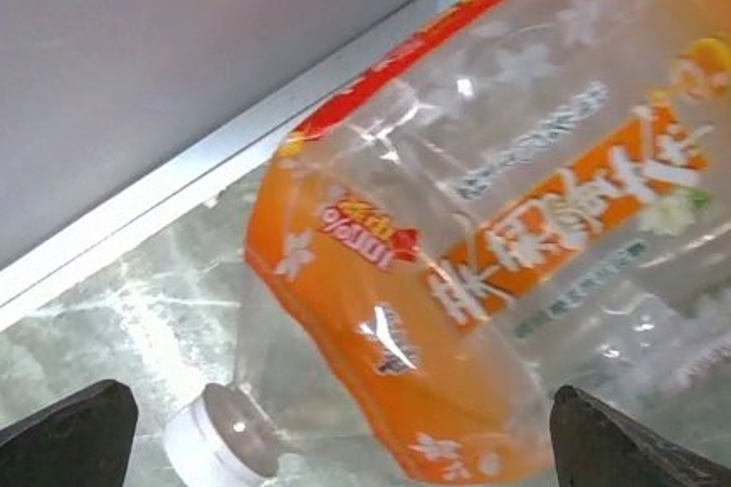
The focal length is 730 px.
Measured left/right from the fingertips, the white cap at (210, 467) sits 1.4 in to the left.
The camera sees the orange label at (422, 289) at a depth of 6.6 in.
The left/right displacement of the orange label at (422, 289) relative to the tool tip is 0.7 in to the right.
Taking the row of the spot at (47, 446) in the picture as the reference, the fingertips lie above it.
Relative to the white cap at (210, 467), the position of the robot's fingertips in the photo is higher.
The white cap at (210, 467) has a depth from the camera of 7.5 in.
